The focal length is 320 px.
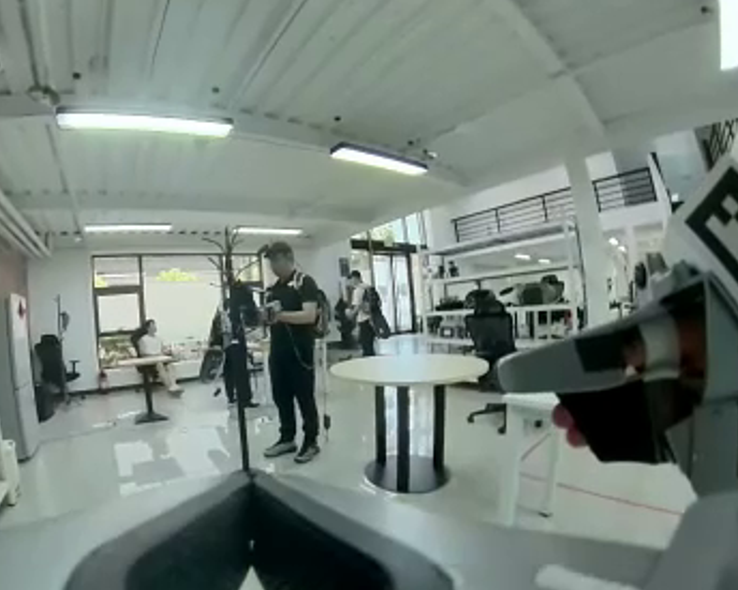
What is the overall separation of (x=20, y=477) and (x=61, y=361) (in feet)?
9.147

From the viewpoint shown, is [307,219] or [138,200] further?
[307,219]

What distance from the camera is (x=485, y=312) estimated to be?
3.345 meters

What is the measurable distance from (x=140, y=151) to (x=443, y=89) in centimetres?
276.2

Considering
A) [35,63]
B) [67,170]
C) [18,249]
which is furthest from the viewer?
[18,249]

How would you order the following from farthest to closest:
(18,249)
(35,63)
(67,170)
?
1. (18,249)
2. (67,170)
3. (35,63)

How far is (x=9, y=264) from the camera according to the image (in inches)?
102.19

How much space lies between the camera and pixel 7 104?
113.0cm

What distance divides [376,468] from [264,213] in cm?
366.2

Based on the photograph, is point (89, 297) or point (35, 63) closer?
point (35, 63)

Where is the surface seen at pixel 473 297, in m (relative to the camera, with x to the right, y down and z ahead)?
(1.293, 0.017, 4.243)

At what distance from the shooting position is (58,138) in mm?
1825

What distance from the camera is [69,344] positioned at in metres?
3.533

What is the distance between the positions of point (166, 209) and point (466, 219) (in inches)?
220.71

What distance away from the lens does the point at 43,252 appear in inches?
127.58

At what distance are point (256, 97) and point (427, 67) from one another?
1321 mm

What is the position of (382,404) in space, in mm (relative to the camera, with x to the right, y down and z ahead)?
(116, 729, 2189)

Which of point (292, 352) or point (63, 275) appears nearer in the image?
point (292, 352)

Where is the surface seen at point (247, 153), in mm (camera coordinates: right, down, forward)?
(-1159, -1495, 3093)

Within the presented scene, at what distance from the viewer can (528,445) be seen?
243.0cm

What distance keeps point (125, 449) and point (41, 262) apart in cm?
372.7

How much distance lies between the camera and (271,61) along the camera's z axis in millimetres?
1954

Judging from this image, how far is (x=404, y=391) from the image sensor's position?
181.9 cm
